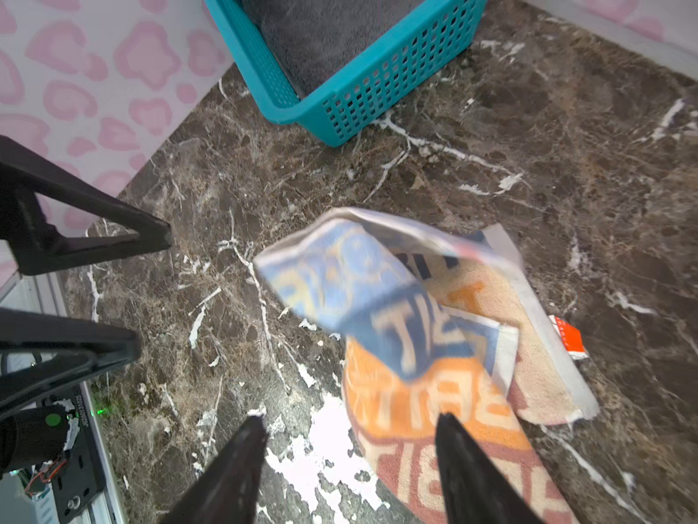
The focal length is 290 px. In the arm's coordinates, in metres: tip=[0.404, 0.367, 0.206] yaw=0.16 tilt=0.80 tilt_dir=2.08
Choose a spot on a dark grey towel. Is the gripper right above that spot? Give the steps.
Dark grey towel: at (325, 32)
Spot straight below the gripper: (414, 377)
Offset right in the image ≈ -0.080 m
Offset up in the image ≈ 0.379 m
Image right, in the arm's axes = (cos(yaw), sin(yaw)) = (cos(0.16), sin(0.16)) = (0.987, 0.159)
Image up, in the arm's axes = (-sin(yaw), cos(yaw)) = (-0.159, 0.987)
Move = offset right × image right + offset up × image up = -0.080 × (0.987, 0.159) + 0.379 × (-0.159, 0.987) = (-0.139, 0.361) m
Goal = tip + move = (0.404, 0.367) + (-0.139, 0.361) = (0.265, 0.728) m
Distance to move = √((-0.139)² + 0.361²) = 0.387 m
Lined up (within 0.02 m)? 0.387 ≥ 0.02, so no
